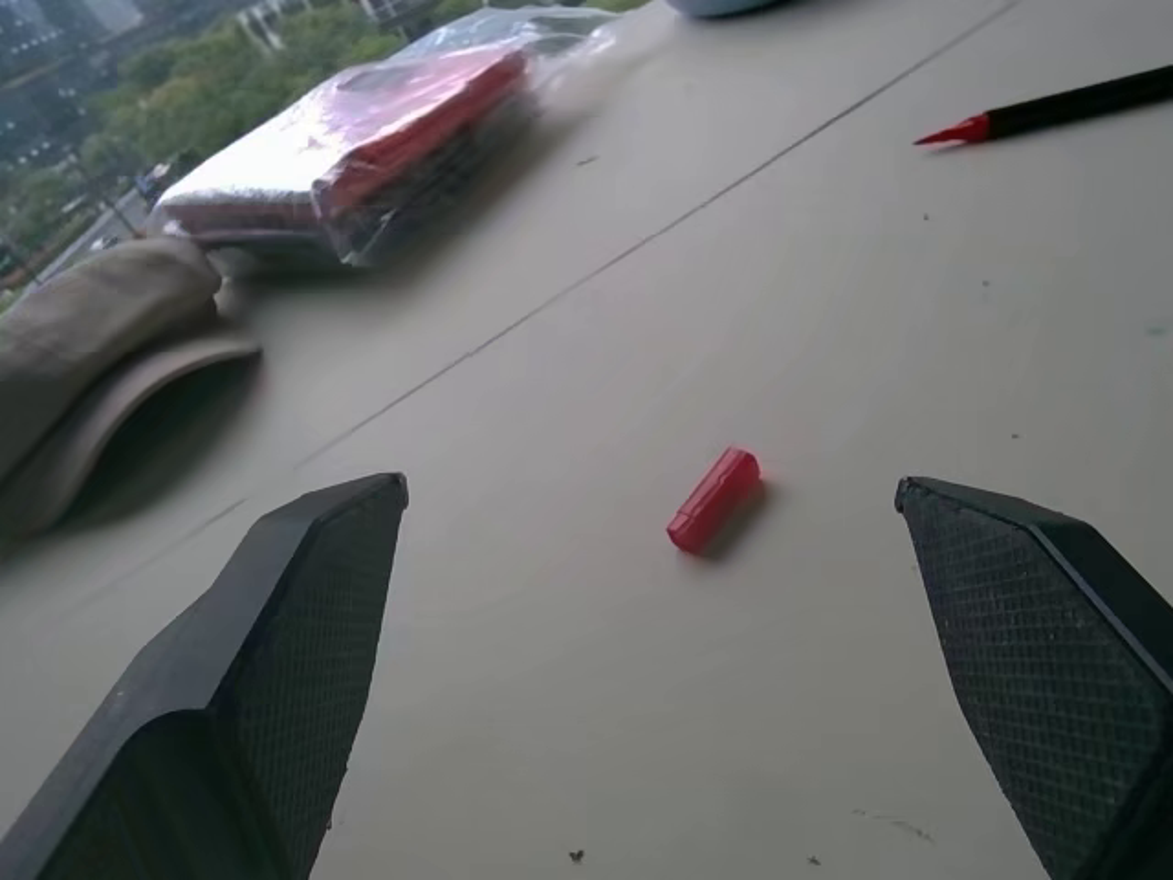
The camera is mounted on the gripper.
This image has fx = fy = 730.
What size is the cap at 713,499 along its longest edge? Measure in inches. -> 1.2 inches.
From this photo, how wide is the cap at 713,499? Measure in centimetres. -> 1.3 centimetres.
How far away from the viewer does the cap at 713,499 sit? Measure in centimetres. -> 18.6 centimetres.
